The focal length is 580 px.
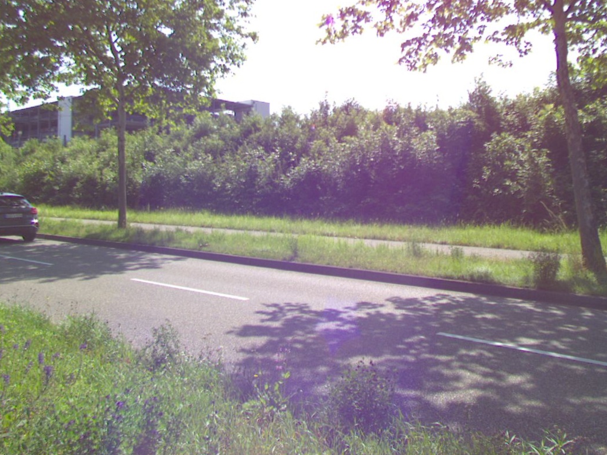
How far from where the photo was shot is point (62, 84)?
2176 centimetres

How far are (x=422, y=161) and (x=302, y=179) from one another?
255 inches

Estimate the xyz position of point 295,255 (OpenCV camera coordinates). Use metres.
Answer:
(-0.19, 0.58, 12.60)

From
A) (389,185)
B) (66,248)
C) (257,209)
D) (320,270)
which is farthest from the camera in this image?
(257,209)

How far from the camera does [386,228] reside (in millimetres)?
20917

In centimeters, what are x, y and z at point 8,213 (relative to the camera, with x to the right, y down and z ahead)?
(-817, -37, 1604)

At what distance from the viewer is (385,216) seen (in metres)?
24.7

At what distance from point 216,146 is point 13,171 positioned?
2977cm

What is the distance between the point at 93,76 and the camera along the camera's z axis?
20.2 metres

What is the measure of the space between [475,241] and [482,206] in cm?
584

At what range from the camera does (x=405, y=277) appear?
33.6 feet

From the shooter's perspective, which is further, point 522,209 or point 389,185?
point 389,185

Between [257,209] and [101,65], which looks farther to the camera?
[257,209]

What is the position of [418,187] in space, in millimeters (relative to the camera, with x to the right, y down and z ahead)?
(4859, -1653, 24702)

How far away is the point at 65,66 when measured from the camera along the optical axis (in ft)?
69.5

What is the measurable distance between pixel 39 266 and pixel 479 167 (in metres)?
17.8

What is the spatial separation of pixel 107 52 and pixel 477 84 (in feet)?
56.5

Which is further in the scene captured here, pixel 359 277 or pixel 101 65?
pixel 101 65

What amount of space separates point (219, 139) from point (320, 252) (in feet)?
87.9

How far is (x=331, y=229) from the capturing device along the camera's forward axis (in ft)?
67.3

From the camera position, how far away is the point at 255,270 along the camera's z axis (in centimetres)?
1194

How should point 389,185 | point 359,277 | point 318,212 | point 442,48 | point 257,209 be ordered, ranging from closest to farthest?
1. point 359,277
2. point 442,48
3. point 389,185
4. point 318,212
5. point 257,209

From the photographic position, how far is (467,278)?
9.71 m
